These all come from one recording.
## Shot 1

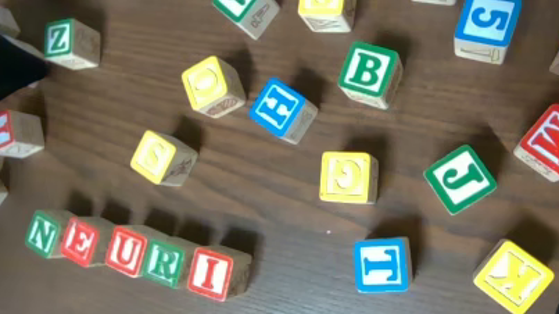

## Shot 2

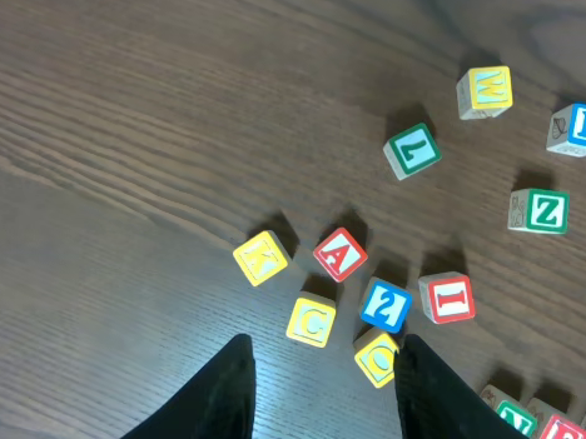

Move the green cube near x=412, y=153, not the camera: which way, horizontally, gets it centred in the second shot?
left
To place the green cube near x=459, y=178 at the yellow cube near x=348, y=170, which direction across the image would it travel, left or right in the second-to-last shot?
left
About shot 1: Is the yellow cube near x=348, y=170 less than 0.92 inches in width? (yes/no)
no
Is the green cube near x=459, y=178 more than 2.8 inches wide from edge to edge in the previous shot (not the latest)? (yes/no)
no
